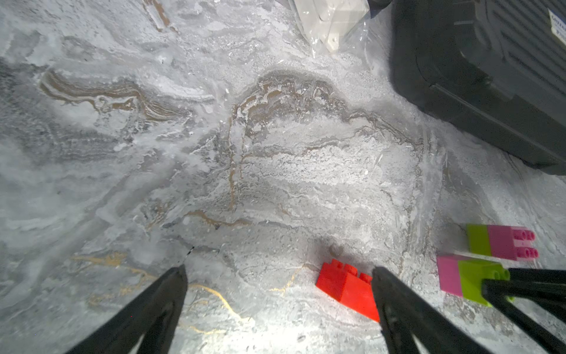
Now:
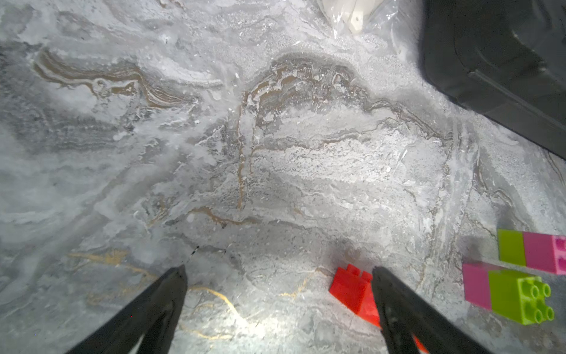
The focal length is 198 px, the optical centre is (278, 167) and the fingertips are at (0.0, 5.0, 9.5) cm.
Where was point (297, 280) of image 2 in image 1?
[286, 276]
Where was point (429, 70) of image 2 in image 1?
[399, 84]
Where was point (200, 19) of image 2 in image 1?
[193, 41]
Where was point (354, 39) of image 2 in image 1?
[331, 58]
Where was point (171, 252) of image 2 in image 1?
[168, 252]
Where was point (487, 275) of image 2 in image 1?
[459, 265]
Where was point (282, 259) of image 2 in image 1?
[272, 257]
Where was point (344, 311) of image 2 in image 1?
[330, 304]
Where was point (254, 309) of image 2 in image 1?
[247, 304]
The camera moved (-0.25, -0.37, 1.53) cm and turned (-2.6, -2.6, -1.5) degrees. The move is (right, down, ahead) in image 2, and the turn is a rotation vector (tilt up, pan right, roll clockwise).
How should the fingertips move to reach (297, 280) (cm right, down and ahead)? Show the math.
In image 1: (286, 276)
Lens distortion: small
Without the rotation = (286, 276) rotated by (2.6, 2.6, 1.5) degrees = (292, 265)
Disparity in y = 265 - 280 = -15 px
Pixels from centre = 265 - 167 = 98 px
Depth = (focal length * move down - pixels from centre * move ahead) / disparity = (198 * (-0.37) - 98 * 1.53) / (-15) = (-73.26 - 149.94) / (-15) = -223.2 / (-15) = 14.9 cm
Right of the camera ~ 1.4 cm
Down from the camera ~ 8.0 cm
Offset = (right, down, depth) - fingertips = (1.4, 8.0, 14.9) - (0.0, 5.0, 9.5) = (1.4, 3.0, 5.4) cm
If I closed now, would that point be between the fingertips? no
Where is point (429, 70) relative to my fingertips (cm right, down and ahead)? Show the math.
In image 1: (399, 84)
Lens distortion: small, but non-square pixels can throw off triangulation
Depth by eye ~ 19.9 cm
Right of the camera ~ 15.2 cm
Down from the camera ~ -9.1 cm
Offset = (right, down, depth) - fingertips = (15.2, -9.1, 19.9) - (0.0, 5.0, 9.5) = (15.2, -14.1, 10.4) cm
If I closed now, would that point be between the fingertips? no
